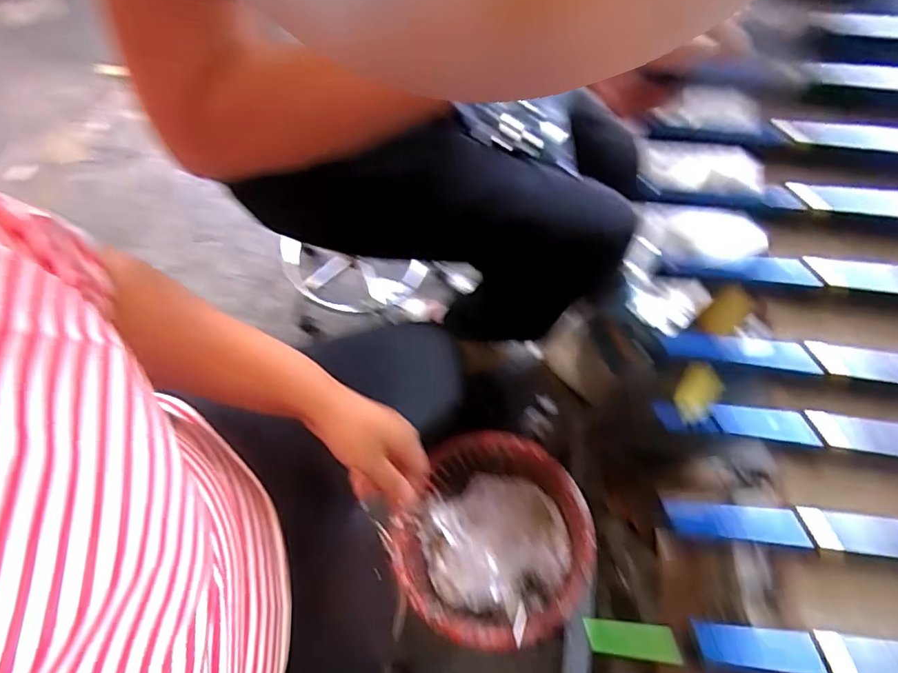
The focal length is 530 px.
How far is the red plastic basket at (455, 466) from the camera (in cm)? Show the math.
Endpoints: (490, 431), (490, 651)
True size ≈ 33.3 cm
Size in the image = 651 - 431 = 220 px
Distance = focal length × true size / size in the image = 530 × 33.3 / 220 = 80.2 cm
